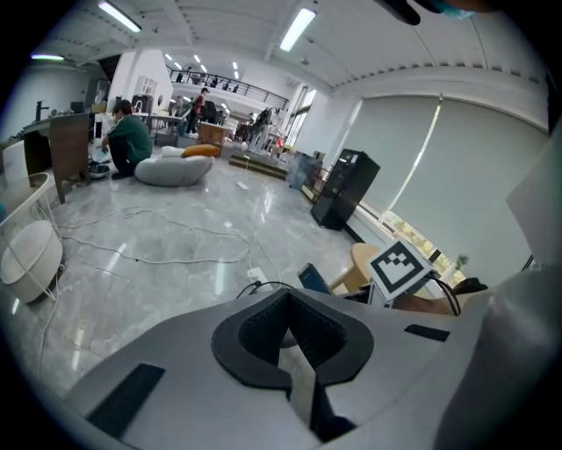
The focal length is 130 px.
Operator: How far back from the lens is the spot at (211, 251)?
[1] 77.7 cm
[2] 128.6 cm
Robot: 1
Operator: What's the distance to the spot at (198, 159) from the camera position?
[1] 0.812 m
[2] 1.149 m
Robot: 2
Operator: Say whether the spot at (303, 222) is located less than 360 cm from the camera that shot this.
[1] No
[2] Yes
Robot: 2
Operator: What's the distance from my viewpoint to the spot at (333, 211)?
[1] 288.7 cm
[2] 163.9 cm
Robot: 2
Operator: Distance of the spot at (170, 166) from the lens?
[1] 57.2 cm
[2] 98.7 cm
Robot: 2
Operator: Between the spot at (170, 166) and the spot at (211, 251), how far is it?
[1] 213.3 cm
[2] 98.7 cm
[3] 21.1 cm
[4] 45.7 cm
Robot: 2
